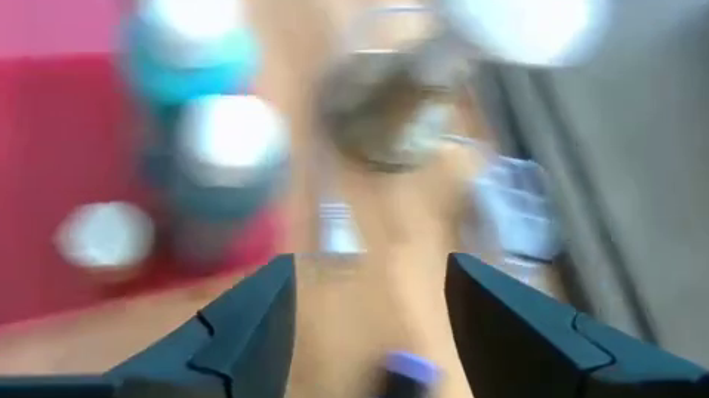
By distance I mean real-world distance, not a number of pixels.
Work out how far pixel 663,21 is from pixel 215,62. 101.9 inches
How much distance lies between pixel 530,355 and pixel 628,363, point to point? 0.5 inches
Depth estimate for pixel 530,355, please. 2.8 inches
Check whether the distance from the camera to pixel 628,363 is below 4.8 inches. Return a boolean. True
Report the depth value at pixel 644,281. 66.0 inches
